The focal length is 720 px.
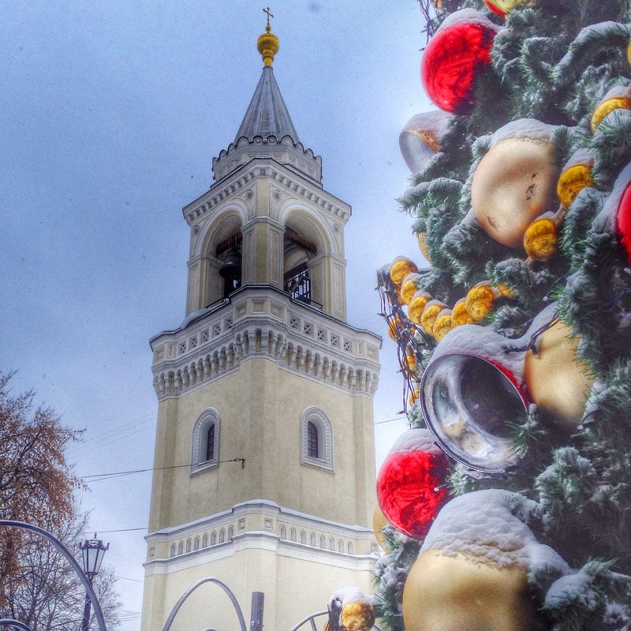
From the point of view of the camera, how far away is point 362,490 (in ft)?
74.1

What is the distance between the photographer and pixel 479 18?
4070 mm

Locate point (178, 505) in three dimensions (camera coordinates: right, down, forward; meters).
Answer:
(-4.17, 5.80, 21.92)

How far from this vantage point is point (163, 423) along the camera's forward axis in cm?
2350

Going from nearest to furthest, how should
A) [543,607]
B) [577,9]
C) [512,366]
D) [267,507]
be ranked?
[543,607] → [512,366] → [577,9] → [267,507]

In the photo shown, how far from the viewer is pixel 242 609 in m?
18.4

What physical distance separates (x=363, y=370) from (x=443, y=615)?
873 inches

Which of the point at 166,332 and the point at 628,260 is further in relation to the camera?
the point at 166,332

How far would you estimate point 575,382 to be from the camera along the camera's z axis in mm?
2754

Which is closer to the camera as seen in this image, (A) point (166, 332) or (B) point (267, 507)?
(B) point (267, 507)

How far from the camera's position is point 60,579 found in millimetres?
22203

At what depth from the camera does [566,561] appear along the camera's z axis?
282 cm

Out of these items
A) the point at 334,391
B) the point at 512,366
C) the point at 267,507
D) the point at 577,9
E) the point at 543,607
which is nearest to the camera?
the point at 543,607

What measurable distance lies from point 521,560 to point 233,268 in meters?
23.9

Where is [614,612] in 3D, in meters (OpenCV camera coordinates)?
(1.02, 1.01, 2.46)

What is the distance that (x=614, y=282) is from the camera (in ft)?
9.01

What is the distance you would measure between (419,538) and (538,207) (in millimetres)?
1772

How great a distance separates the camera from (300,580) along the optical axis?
1973cm

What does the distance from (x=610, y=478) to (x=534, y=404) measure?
41 cm

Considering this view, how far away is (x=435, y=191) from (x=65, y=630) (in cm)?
2003

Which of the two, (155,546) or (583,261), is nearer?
(583,261)

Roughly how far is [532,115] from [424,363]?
149 cm

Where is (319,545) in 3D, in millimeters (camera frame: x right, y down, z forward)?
(102, 6610, 20703)
